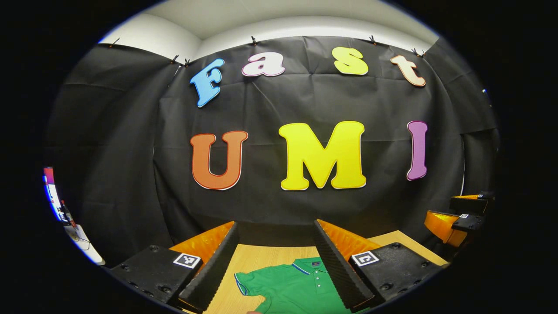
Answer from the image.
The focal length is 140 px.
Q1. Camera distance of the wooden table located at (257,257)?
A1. 38.0 cm

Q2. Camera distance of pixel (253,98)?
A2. 48.0 cm

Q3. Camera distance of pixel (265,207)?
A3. 46.5 cm

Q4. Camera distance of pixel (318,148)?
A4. 44.9 cm

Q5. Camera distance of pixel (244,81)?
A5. 47.9 cm

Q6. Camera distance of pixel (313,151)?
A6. 45.2 cm

